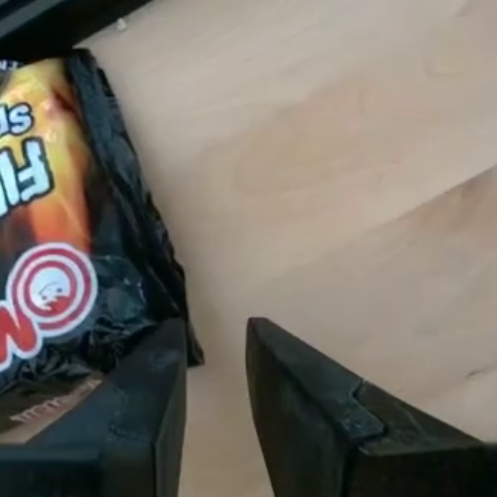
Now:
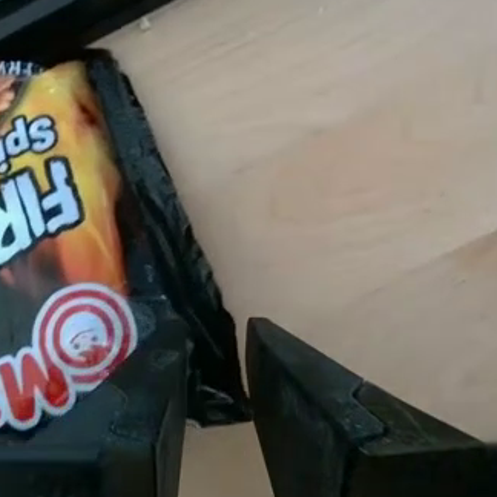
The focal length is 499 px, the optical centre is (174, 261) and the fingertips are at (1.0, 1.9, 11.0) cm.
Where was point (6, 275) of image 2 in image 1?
out of view
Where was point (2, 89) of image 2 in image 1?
out of view
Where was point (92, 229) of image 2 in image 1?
[61, 197]
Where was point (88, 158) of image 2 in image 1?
[59, 138]
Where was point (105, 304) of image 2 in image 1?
[69, 260]
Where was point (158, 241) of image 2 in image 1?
[124, 210]
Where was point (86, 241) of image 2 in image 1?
[55, 207]
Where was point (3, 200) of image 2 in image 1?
out of view
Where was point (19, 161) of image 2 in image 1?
out of view
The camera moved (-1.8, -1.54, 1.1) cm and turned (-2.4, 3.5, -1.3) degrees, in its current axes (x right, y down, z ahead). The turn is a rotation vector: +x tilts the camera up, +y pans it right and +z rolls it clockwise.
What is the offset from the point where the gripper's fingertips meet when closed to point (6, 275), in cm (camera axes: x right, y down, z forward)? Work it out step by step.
Same point in image 1: out of view, so can't triangulate
Depth by eye ~ 11.5 cm
Right of the camera = (x - centre x) * depth / focal length = (6 - 174) * 11.5 / 499 = -3.9 cm
Down from the camera = (y - centre y) * depth / focal length = (275 - 261) * 11.5 / 499 = 0.3 cm
Offset = (right, down, depth) - fingertips = (-3.9, 0.3, 11.5) - (1.0, 1.9, 11.0) = (-4.9, -1.6, 0.5) cm
Would closing now pinch that exact spot? maybe
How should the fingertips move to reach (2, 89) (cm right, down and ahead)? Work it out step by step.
Same point in image 1: out of view, so can't triangulate
Depth by eye ~ 13.3 cm
Right of the camera = (x - centre x) * depth / focal length = (2 - 174) * 13.3 / 499 = -4.6 cm
Down from the camera = (y - centre y) * depth / focal length = (89 - 261) * 13.3 / 499 = -4.6 cm
Offset = (right, down, depth) - fingertips = (-4.6, -4.6, 13.3) - (1.0, 1.9, 11.0) = (-5.6, -6.5, 2.3) cm
Would closing now pinch that exact spot? no
